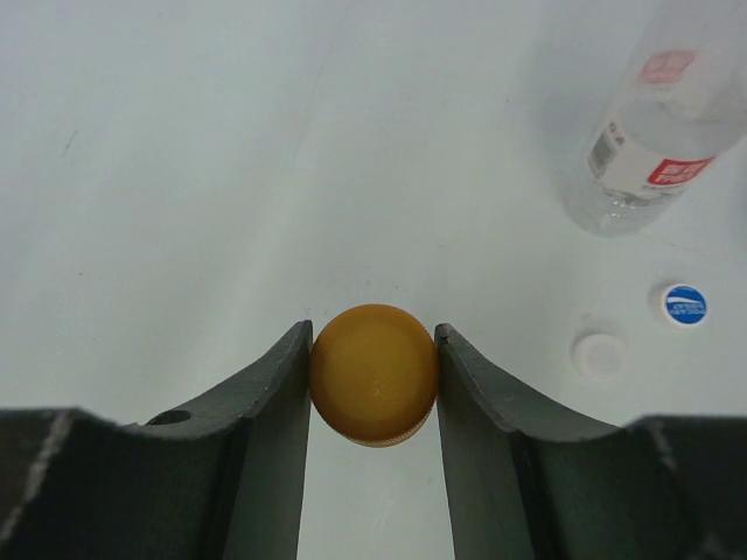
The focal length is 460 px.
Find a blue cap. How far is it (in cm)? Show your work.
Pixel: (684, 305)
Endpoints: (663, 305), (706, 305)
Apparent size = 706 - 663 = 43 px
Physical size ≈ 2.6 cm
Depth = focal length × physical size / apparent size = 460 × 2.6 / 43 = 27.8 cm
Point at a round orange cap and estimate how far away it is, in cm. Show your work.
Pixel: (374, 373)
Endpoints: (374, 303), (374, 447)
Apparent size = 447 - 303 = 144 px
Physical size ≈ 4.1 cm
Depth = focal length × physical size / apparent size = 460 × 4.1 / 144 = 13.1 cm
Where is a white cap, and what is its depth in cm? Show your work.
Pixel: (598, 354)
Endpoints: (572, 357), (626, 357)
Apparent size = 626 - 572 = 54 px
Physical size ≈ 3.4 cm
Depth = focal length × physical size / apparent size = 460 × 3.4 / 54 = 29.0 cm
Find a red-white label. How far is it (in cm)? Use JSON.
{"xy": [633, 167], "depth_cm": 23.4}
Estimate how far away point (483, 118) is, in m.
0.352
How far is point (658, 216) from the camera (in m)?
0.286
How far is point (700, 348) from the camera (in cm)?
29.0
